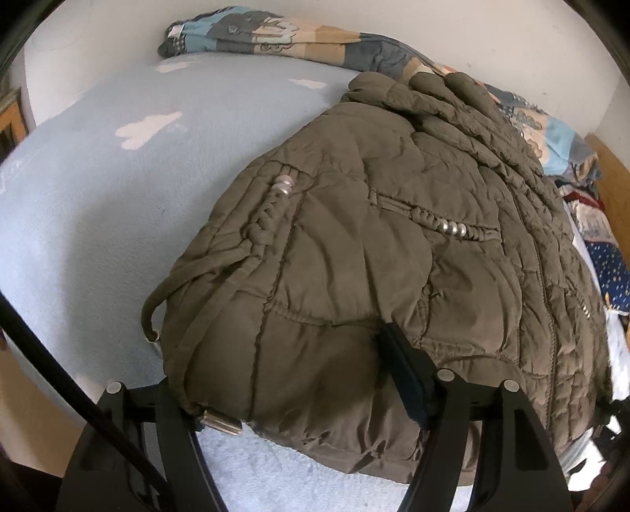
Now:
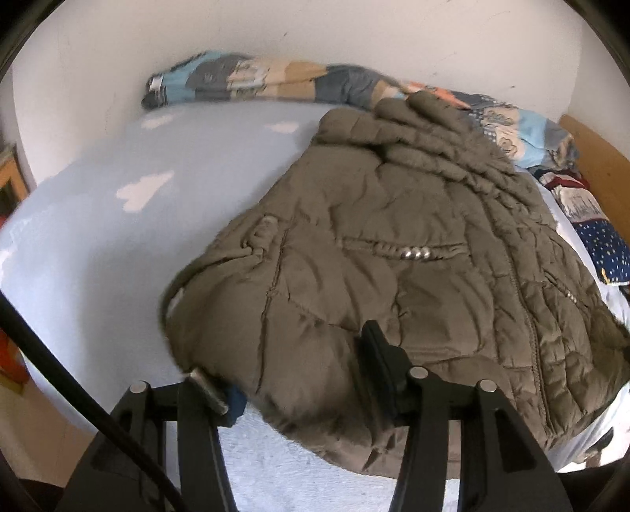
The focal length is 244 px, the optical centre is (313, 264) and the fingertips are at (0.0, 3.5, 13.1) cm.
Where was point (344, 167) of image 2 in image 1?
[379, 123]
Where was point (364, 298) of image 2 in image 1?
[393, 277]
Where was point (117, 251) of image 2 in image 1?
[108, 191]
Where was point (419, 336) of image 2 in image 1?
[446, 325]
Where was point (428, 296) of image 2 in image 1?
[463, 279]
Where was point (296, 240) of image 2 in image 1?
[322, 190]
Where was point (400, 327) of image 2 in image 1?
[429, 311]
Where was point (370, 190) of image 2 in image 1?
[407, 151]
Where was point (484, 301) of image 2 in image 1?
[515, 294]
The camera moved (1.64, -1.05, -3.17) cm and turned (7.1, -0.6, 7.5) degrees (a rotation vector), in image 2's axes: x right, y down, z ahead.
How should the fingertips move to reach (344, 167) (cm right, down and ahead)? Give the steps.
Match in image 1: (379, 123)
Lens distortion: too large to triangulate
Depth by eye ≈ 24.8 cm
Right of the camera ≈ 3.4 cm
Down from the camera ≈ -10.5 cm
Offset = (right, down, depth) - fingertips = (3.4, -10.5, 24.8) - (0.0, 3.5, 13.1) = (3.4, -14.0, 11.7) cm
Between the fingers? no
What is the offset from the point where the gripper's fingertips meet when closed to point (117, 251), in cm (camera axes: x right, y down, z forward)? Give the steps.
Match in image 1: (108, 191)
Lens distortion: too large to triangulate
Depth by eye ≈ 18.7 cm
Right of the camera ≈ -19.7 cm
Down from the camera ≈ -1.2 cm
Offset = (right, down, depth) - fingertips = (-19.7, -1.2, 18.7) - (0.0, 3.5, 13.1) = (-19.7, -4.7, 5.6) cm
Between the fingers? no
